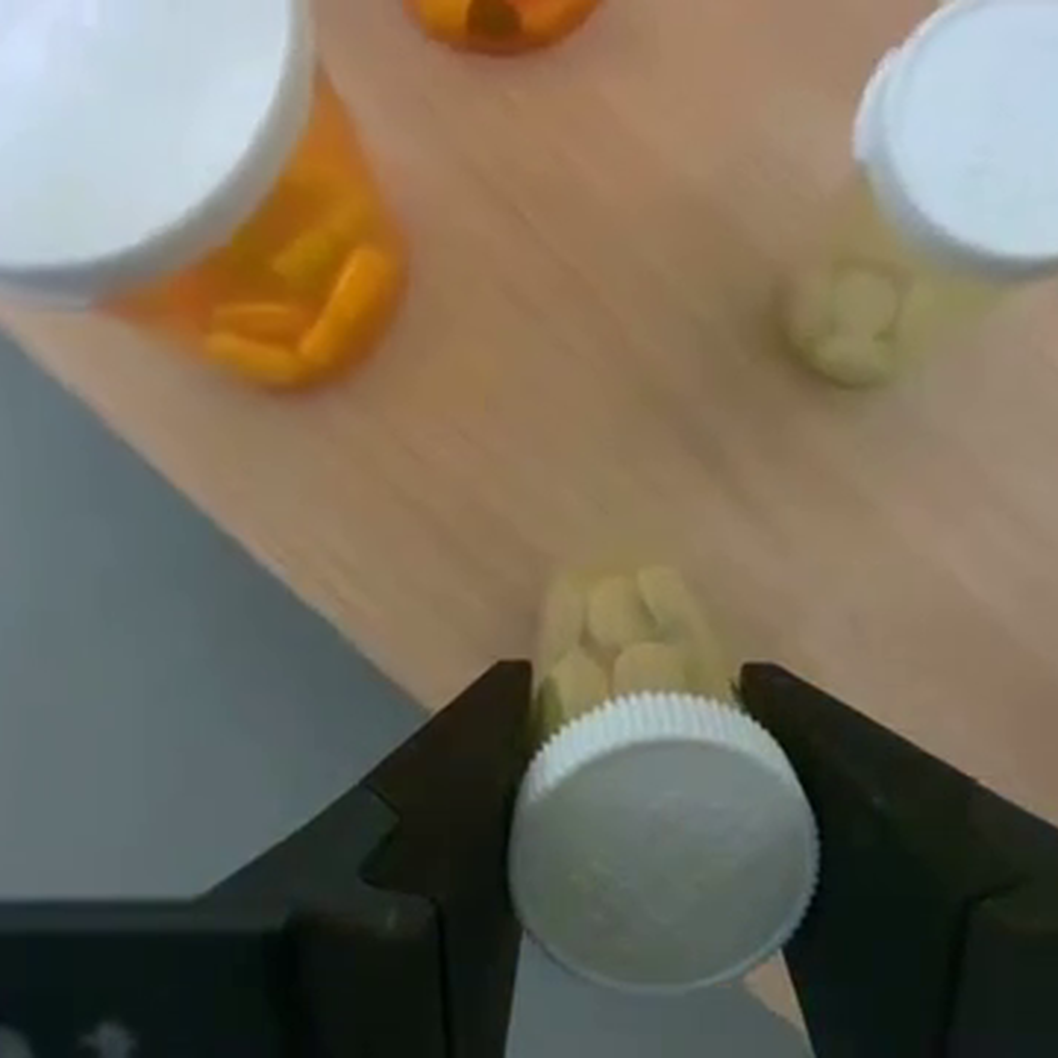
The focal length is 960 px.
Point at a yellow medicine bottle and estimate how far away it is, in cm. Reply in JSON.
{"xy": [104, 142], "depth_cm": 8.4}
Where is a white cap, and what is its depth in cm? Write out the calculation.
Location: (665, 827)
Edges: (512, 843), (815, 843)
Size in the image = 815 - 512 = 303 px
Real size ~ 2.5 cm
Distance from the camera = focal length * real size / size in the image = 960 * 2.5 / 303 = 7.9 cm
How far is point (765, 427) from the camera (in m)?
0.14
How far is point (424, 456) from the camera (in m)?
0.15
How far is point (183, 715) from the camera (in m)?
0.19
